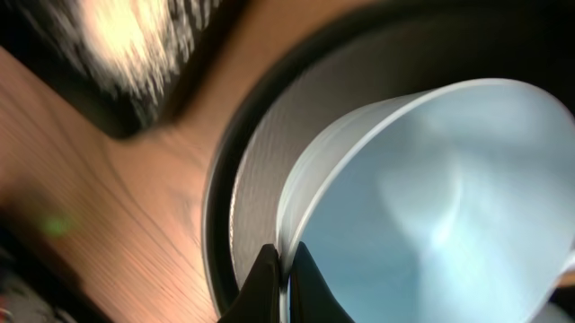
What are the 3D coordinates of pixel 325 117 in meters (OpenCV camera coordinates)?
(0.031, -0.032, 0.220)

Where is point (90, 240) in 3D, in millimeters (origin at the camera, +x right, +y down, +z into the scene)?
(-200, 82, 297)

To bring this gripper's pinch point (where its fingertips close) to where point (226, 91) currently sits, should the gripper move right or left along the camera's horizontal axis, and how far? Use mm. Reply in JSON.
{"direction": "left", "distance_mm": 48}

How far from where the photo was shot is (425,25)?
0.635 ft

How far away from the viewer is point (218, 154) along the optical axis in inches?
8.99

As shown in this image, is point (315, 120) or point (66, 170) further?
point (66, 170)

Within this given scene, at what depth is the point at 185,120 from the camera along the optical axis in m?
0.25

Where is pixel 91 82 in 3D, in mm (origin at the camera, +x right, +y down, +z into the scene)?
(-183, -74, 273)

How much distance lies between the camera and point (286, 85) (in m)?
0.22

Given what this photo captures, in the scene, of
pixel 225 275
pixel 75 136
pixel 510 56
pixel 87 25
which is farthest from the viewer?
pixel 75 136

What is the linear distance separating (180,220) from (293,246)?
0.21 metres

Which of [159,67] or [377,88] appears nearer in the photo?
[377,88]

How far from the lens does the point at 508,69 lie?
0.19 meters

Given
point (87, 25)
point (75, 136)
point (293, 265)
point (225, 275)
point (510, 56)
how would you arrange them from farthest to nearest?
1. point (75, 136)
2. point (87, 25)
3. point (225, 275)
4. point (510, 56)
5. point (293, 265)

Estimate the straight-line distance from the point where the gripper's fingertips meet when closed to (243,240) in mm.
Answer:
160

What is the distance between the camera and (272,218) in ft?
0.78

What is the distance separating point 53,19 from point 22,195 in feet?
0.62

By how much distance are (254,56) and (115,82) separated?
5.36 inches

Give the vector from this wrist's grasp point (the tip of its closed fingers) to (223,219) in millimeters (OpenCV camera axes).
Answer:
(-51, 15, 150)

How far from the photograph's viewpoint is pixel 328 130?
216mm

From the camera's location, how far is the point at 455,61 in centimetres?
19.4

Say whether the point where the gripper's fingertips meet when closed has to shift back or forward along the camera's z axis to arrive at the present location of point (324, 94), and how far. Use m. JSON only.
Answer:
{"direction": "forward", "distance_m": 0.123}

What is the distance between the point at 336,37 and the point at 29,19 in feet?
0.99

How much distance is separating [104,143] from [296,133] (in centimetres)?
19.1

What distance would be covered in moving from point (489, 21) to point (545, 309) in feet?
0.63

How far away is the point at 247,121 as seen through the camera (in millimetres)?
226

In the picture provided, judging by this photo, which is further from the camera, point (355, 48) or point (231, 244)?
point (231, 244)
